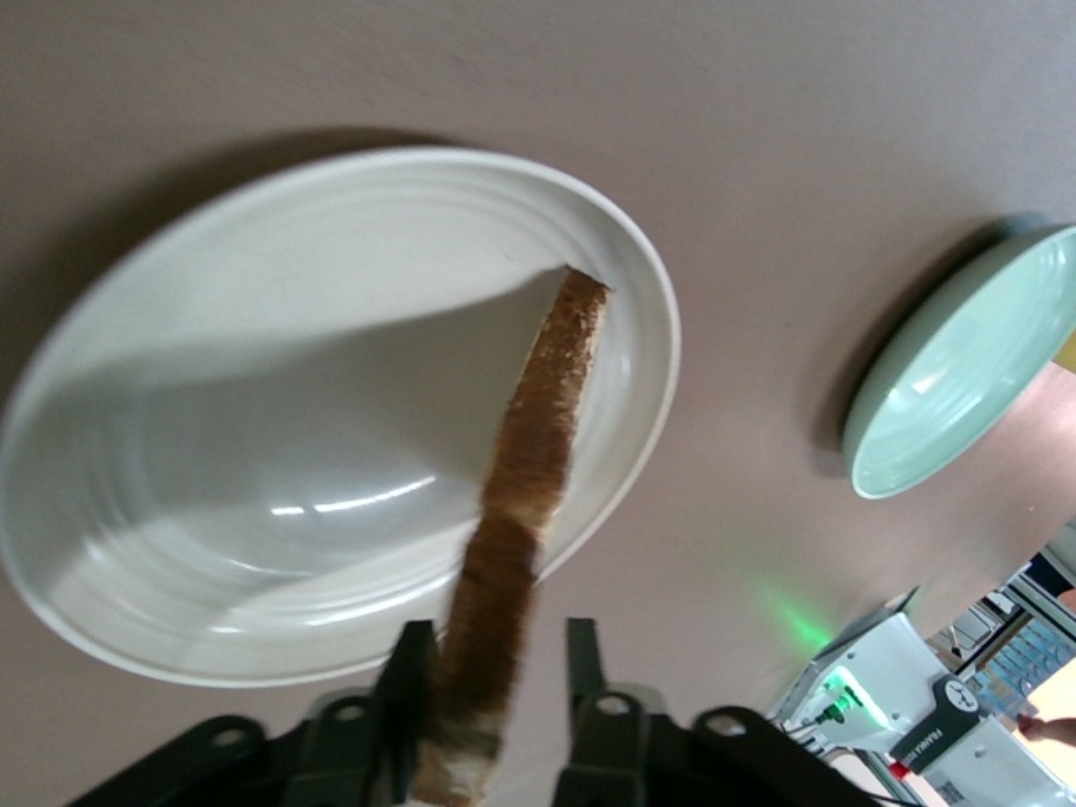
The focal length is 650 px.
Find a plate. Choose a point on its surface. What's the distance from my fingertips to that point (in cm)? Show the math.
Where the fingertips would meet: pixel (502, 657), depth ≈ 16.4 cm
Plate: pixel (253, 429), depth ≈ 18.1 cm
Ahead = object depth − fingertip depth = 18.1 − 16.4 = 1.7 cm
Right of the fingertips ≈ -7.1 cm
Down from the fingertips ≈ -5.7 cm
Total distance = √(ahead² + right² + down²) = √(1.7² + (-7.1)² + (-5.7)²) = 9.3 cm
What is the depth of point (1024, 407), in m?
0.59
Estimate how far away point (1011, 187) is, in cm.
33.0
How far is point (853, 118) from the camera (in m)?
0.24
